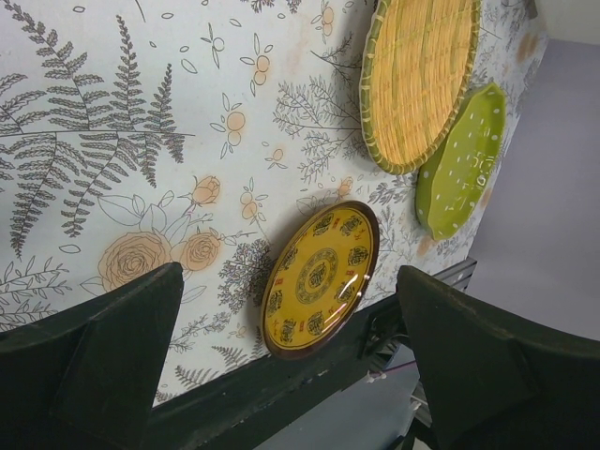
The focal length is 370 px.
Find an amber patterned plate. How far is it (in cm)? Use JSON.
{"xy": [322, 274], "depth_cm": 33.5}
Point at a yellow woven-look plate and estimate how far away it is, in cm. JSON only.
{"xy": [422, 41], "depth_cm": 30.3}
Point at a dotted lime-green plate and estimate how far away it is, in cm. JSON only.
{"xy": [453, 178], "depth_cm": 46.7}
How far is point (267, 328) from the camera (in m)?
0.291
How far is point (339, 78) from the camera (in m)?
0.262
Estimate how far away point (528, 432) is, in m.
0.070
